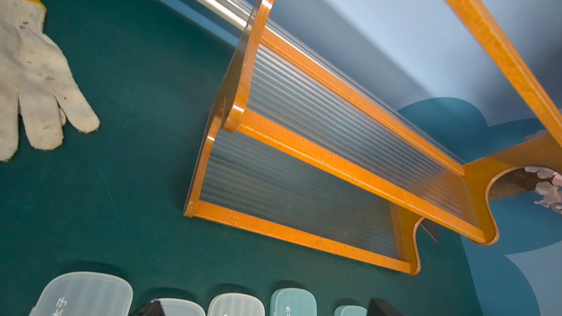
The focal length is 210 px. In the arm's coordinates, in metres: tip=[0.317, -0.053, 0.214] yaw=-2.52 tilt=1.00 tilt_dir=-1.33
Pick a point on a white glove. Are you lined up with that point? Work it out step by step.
White glove: pixel (15, 75)
Spot straight below the gripper: (182, 293)
Offset right in the picture: about -0.209 m
Offset up in the picture: about 0.205 m
Picture right, in the arm's axes = (cos(yaw), sin(yaw)) = (cos(-2.52), sin(-2.52)) = (-0.813, -0.582)
Picture up, in the arm's axes = (-sin(yaw), cos(yaw)) = (0.582, -0.813)
Move = offset right * picture right + offset up * picture up = -0.209 * (-0.813, -0.582) + 0.205 * (0.582, -0.813) = (0.289, -0.045) m
Target = tip + move = (0.317, -0.053) + (0.289, -0.045) = (0.606, -0.098) m
Distance to move = sqrt(0.289^2 + (-0.045)^2) = 0.292 m
Lined up (within 0.02 m)? 0.292 >= 0.02, so no
